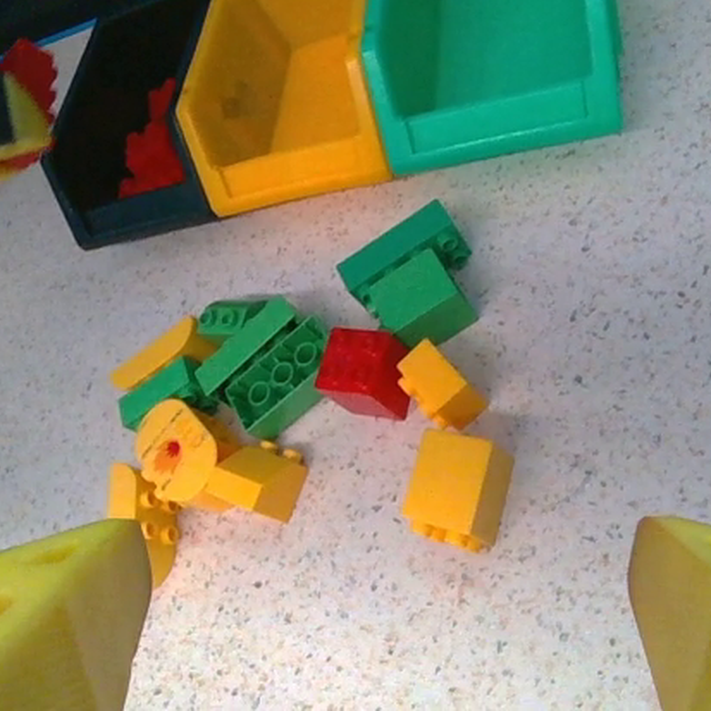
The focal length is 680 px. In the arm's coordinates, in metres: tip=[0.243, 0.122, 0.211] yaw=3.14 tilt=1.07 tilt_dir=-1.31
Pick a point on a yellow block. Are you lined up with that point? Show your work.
Yellow block: at (457, 488)
Going straight down, the gripper lands at: (622, 654)
Offset right in the image ~ -0.048 m
Offset up in the image ~ 0.060 m
Image right, in the arm's axes = (cos(yaw), sin(yaw)) = (cos(3.14), sin(3.14)) = (-1.000, 0.002)
Image up, in the arm's axes = (-sin(yaw), cos(yaw)) = (-0.002, -1.000)
Move = offset right * image right + offset up * image up = -0.048 * (-1.000, 0.002) + 0.060 * (-0.002, -1.000) = (0.048, -0.060) m
New position = tip + move = (0.243, 0.122) + (0.048, -0.060) = (0.291, 0.062) m
Length of the move = sqrt(0.048**2 + (-0.060)**2) = 0.077 m
Lined up (within 0.02 m)? 0.077 >= 0.02, so no
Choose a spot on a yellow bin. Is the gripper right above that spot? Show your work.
Yellow bin: at (298, 169)
Going straight down, the gripper lands at: (622, 654)
Offset right in the image ~ -0.125 m
Offset up in the image ~ 0.252 m
Image right, in the arm's axes = (cos(yaw), sin(yaw)) = (cos(3.14), sin(3.14)) = (-1.000, 0.002)
Image up, in the arm's axes = (-sin(yaw), cos(yaw)) = (-0.002, -1.000)
Move = offset right * image right + offset up * image up = -0.125 * (-1.000, 0.002) + 0.252 * (-0.002, -1.000) = (0.124, -0.252) m
New position = tip + move = (0.243, 0.122) + (0.124, -0.252) = (0.367, -0.130) m
Length of the move = sqrt(0.124**2 + (-0.252)**2) = 0.281 m
Lined up (within 0.02 m)? 0.281 >= 0.02, so no
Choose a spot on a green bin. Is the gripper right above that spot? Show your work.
Green bin: at (496, 117)
Going straight down, the gripper lands at: (622, 654)
Offset right in the image ~ -0.008 m
Offset up in the image ~ 0.238 m
Image right, in the arm's axes = (cos(yaw), sin(yaw)) = (cos(3.14), sin(3.14)) = (-1.000, 0.002)
Image up, in the arm's axes = (-sin(yaw), cos(yaw)) = (-0.002, -1.000)
Move = offset right * image right + offset up * image up = -0.008 * (-1.000, 0.002) + 0.238 * (-0.002, -1.000) = (0.008, -0.238) m
New position = tip + move = (0.243, 0.122) + (0.008, -0.238) = (0.251, -0.116) m
Length of the move = sqrt(0.008**2 + (-0.238)**2) = 0.238 m
Lined up (within 0.02 m)? 0.238 >= 0.02, so no
